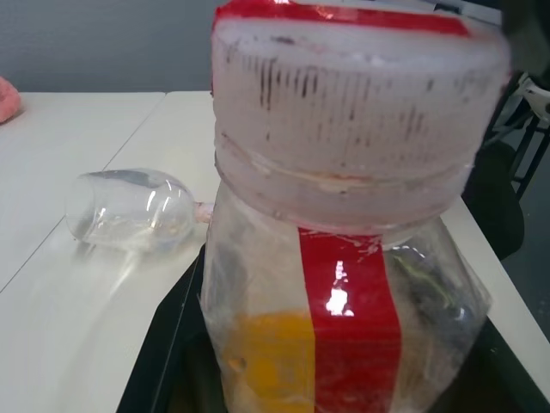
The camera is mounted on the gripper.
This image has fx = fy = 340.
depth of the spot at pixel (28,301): 26.5 cm.
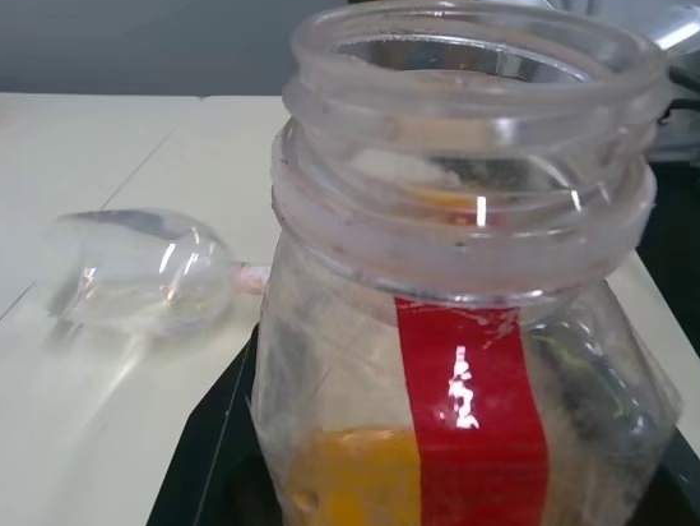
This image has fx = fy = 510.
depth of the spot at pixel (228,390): 7.0 cm.
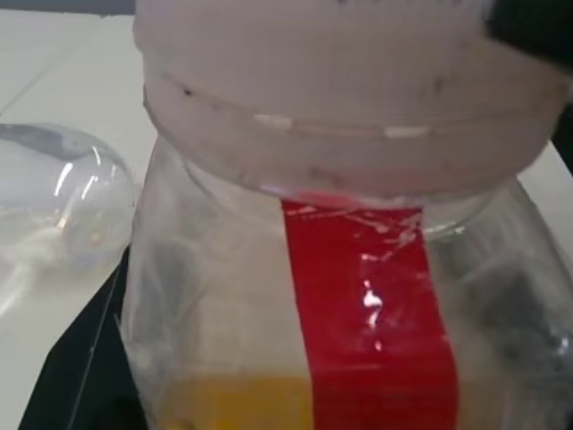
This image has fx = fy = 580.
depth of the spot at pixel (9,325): 25.8 cm.
